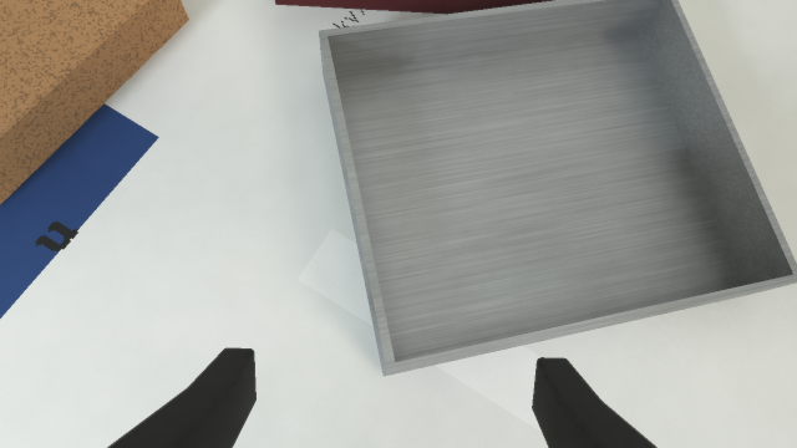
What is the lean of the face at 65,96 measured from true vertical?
0 degrees
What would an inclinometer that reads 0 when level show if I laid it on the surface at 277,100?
0 degrees
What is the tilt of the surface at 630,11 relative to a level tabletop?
90 degrees
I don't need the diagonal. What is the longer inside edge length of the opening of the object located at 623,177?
5.2 inches
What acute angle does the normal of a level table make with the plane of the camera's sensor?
72 degrees
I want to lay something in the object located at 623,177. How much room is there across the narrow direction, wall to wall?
4.4 inches
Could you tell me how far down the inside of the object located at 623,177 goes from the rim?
0.9 inches
